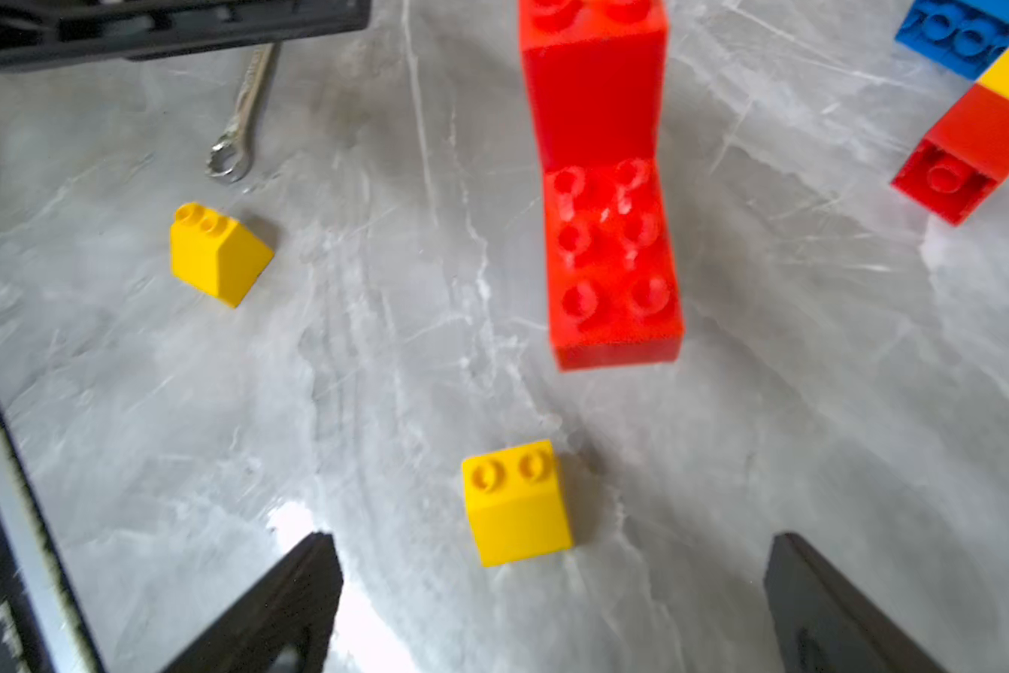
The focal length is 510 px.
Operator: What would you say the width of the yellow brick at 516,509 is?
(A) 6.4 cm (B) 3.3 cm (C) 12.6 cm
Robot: B
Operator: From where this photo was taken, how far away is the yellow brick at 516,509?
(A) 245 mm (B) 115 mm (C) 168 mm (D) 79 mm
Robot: C
